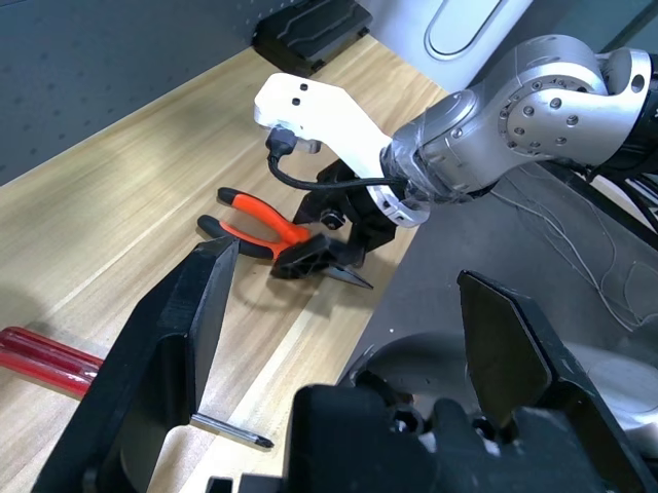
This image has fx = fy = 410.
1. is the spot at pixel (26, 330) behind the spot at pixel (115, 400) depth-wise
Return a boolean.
true
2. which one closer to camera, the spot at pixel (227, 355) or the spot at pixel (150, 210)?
the spot at pixel (227, 355)
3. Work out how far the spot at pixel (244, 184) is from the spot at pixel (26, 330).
about 212 mm
